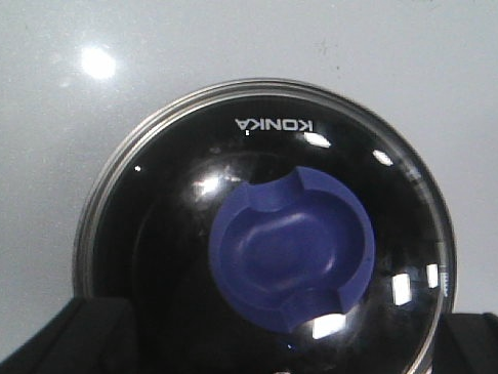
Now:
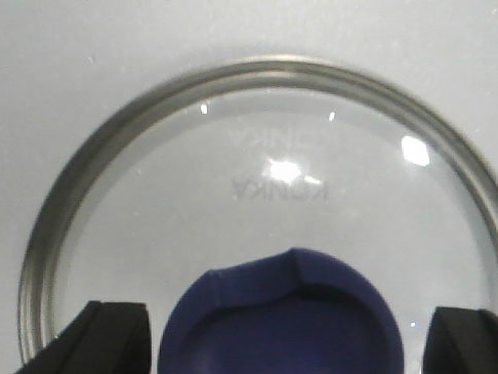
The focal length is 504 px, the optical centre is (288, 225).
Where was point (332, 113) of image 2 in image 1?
out of view
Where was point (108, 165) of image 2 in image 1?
out of view
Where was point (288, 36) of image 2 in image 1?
out of view
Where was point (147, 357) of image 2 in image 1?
on the gripper
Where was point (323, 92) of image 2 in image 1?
out of view
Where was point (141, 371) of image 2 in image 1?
on the gripper
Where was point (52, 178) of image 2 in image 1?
out of view
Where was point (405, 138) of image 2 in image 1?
out of view
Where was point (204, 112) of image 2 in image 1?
out of view
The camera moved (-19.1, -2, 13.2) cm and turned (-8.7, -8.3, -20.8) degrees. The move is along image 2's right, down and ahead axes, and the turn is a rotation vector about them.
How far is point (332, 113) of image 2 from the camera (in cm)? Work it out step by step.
Match in image 1: out of view, so can't triangulate
Depth by eye ~ 17.3 cm
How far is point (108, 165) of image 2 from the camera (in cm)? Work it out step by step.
Match in image 1: out of view, so can't triangulate
Depth by eye ~ 17.3 cm
